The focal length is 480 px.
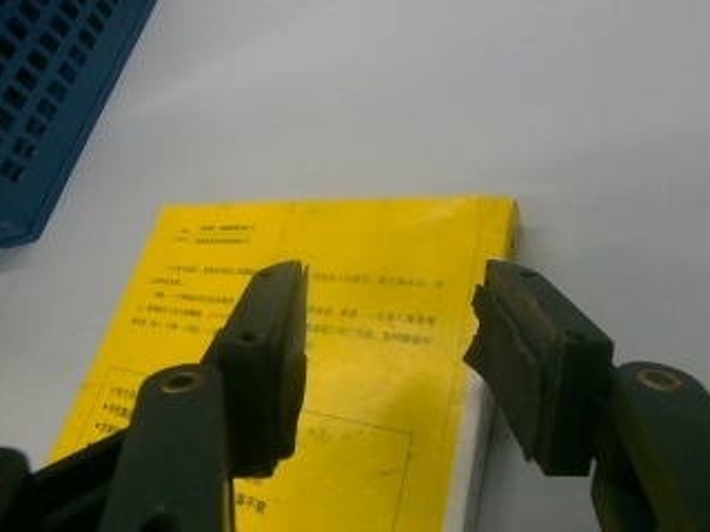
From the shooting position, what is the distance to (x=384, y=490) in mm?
114

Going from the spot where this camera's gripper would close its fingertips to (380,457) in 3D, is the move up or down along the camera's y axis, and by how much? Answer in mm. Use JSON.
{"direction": "down", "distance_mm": 41}

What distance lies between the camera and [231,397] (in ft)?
0.24

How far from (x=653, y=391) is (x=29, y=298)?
0.30 metres

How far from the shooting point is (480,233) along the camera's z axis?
136mm

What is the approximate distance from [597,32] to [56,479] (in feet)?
0.66

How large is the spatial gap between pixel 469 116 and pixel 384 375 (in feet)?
0.35

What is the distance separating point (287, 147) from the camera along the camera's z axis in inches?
8.78

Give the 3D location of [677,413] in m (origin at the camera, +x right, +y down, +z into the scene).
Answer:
(0.040, 0.018, 0.059)

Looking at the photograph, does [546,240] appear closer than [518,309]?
No

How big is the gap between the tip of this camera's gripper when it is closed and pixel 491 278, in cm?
2.8

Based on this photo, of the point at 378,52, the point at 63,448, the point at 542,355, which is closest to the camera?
the point at 542,355

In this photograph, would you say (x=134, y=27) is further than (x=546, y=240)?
Yes

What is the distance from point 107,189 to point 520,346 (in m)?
0.28

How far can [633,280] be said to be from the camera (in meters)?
0.13

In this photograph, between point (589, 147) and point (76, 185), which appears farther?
point (76, 185)

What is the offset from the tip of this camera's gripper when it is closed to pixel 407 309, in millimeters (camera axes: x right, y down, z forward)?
(7, 5, 22)

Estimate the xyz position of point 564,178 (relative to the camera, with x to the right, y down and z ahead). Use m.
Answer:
(0.066, -0.027, 0.151)

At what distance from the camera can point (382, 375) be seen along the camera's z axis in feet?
0.42

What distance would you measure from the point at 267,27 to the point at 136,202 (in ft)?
0.43

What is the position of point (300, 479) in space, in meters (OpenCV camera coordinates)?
(-0.014, 0.055, 0.124)

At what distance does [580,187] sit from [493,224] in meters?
0.03

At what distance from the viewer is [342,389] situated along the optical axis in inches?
5.18

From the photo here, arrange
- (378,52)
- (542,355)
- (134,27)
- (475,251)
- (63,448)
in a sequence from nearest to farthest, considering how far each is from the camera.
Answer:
1. (542,355)
2. (475,251)
3. (63,448)
4. (378,52)
5. (134,27)

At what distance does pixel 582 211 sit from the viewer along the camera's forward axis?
0.469 feet

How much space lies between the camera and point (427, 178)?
176 mm

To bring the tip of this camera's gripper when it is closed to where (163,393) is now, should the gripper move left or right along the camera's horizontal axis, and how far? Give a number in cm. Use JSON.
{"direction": "left", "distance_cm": 3.4}
